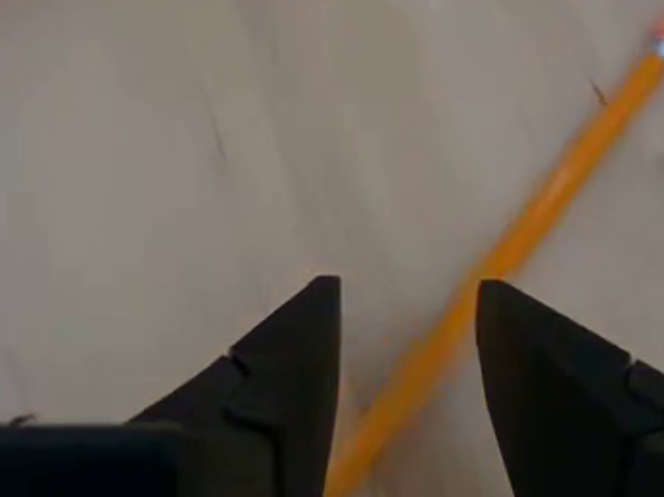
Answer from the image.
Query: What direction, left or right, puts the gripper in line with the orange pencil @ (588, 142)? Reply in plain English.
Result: The orange pencil @ (588, 142) is positioned to the gripper's right.
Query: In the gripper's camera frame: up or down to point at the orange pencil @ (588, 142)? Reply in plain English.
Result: To aim directly at the orange pencil @ (588, 142), the end effector must shift, in its own camera frame, up.
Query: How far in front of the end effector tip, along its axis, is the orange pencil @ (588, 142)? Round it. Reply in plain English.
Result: In the gripper's forward direction, the gap from the tips to the orange pencil @ (588, 142) measures 6cm.
